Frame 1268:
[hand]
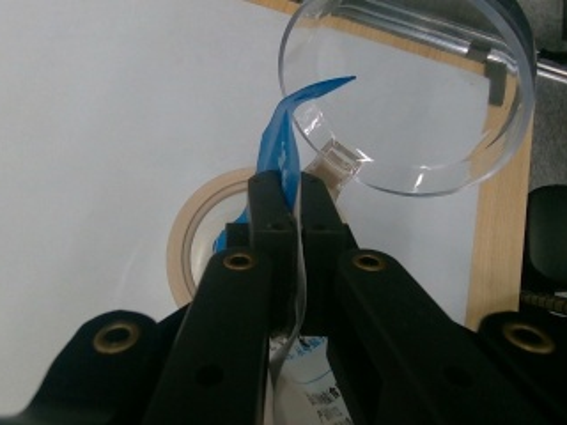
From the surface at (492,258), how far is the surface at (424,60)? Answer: 16.3 cm.
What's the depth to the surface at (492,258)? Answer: 29.4 cm.
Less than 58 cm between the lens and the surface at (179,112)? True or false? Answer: True.
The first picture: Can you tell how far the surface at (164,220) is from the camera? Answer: 24.8 cm.
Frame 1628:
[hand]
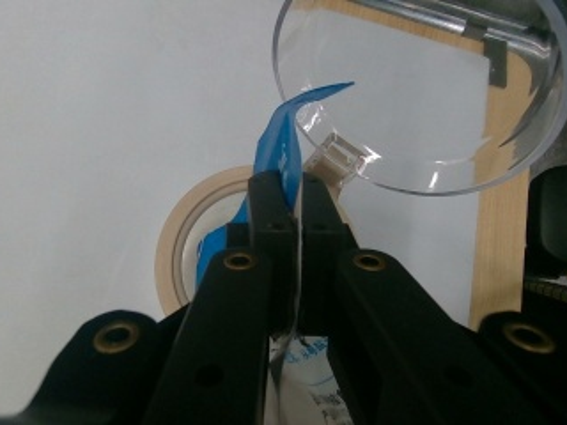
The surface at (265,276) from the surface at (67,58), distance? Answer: 24.8 cm.
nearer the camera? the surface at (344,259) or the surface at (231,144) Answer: The surface at (344,259).
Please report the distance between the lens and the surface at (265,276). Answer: 7.4 cm.
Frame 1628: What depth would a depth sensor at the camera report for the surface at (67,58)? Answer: 24.5 cm.
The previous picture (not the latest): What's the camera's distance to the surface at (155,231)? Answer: 24.5 cm.
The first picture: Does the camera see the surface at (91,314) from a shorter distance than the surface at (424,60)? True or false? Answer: True.
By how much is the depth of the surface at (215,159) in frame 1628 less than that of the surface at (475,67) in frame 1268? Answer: 8.0 cm.
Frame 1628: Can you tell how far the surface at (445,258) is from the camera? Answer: 26.6 cm.
